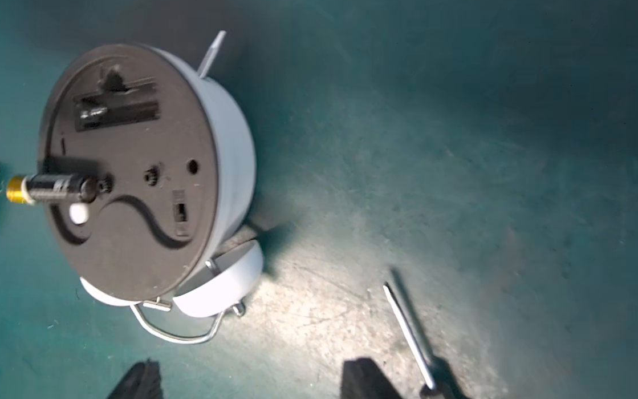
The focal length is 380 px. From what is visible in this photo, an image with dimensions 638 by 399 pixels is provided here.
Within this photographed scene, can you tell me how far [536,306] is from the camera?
183 millimetres

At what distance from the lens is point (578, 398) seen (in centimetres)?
18.4

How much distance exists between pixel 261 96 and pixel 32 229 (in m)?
0.225

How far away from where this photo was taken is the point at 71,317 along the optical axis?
0.891 ft

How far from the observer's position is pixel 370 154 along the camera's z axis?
0.191 meters

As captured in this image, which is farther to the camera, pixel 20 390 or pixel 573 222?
pixel 20 390

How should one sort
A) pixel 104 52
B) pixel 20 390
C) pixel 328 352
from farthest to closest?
pixel 20 390 → pixel 328 352 → pixel 104 52

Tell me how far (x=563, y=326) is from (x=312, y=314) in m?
0.106

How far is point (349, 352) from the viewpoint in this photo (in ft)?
0.686

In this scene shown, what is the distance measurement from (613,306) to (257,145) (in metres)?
0.161

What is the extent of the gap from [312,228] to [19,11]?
0.888 ft

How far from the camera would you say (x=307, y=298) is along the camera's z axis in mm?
212

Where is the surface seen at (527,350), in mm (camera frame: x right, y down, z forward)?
(84, 58, 186)

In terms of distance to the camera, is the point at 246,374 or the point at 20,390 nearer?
the point at 246,374

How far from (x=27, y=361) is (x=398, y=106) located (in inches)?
13.87

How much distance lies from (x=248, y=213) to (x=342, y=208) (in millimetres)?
53

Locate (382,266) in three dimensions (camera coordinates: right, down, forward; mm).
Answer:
(28, 29, 198)

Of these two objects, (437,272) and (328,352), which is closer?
(437,272)

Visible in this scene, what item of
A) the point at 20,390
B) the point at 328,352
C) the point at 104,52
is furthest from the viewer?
the point at 20,390

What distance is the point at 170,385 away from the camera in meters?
0.249

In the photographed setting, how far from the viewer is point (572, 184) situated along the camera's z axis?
0.565ft

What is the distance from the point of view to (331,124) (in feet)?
0.637

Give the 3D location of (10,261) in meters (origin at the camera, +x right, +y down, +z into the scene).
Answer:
(-0.265, 0.050, 0.288)
